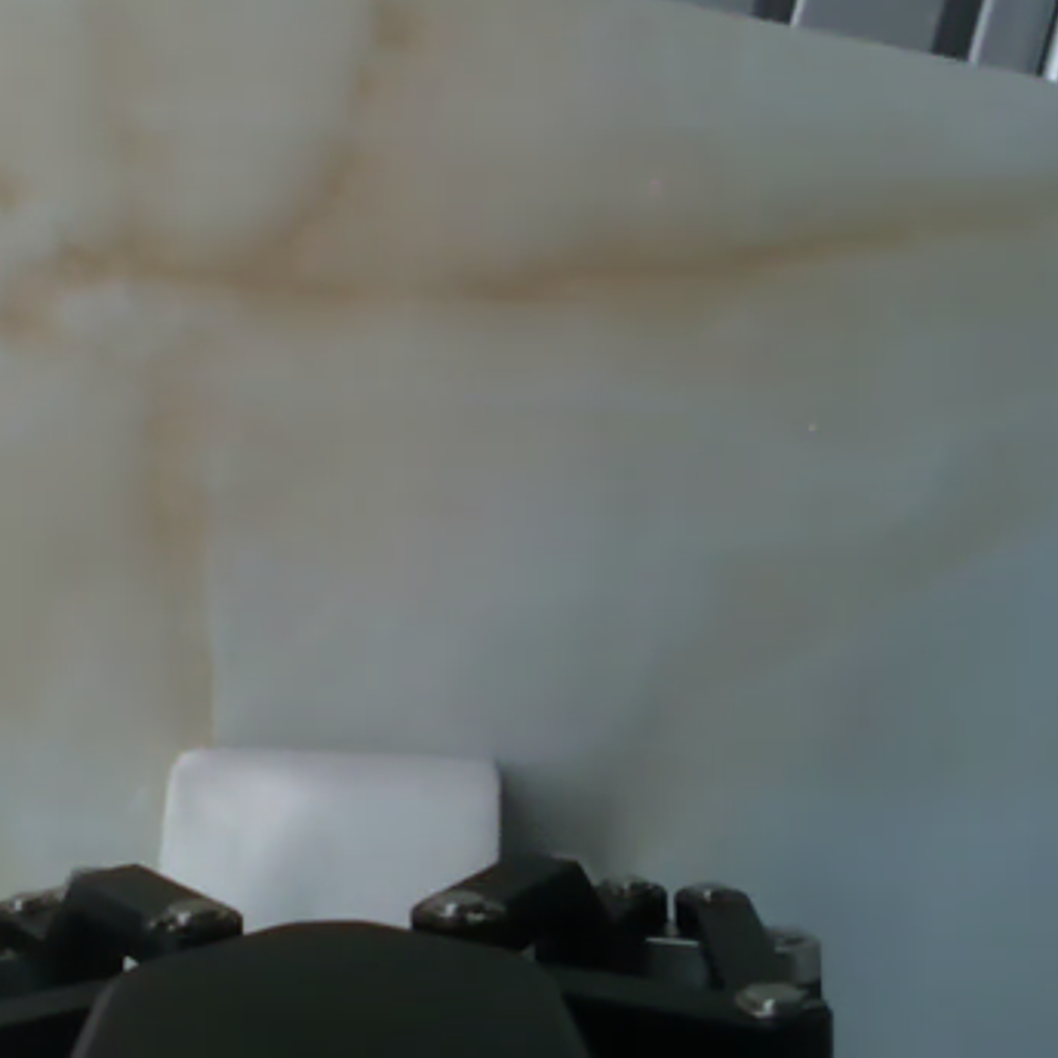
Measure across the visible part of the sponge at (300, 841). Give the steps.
True size ≈ 6.8 cm
Edges: (164, 837), (496, 848)
Size in pixels = √((496 - 164)² + (848 - 837)²) = 332 px
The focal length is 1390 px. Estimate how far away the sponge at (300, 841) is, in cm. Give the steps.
Depth = focal length · true size / size in pixels = 1390 · 6.8 / 332 = 28.5 cm
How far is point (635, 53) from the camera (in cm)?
30.6
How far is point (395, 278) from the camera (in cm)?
30.8
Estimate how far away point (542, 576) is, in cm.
30.8
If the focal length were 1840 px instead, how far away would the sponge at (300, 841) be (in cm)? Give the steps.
Depth = focal length · true size / size in pixels = 1840 · 6.8 / 332 = 37.7 cm
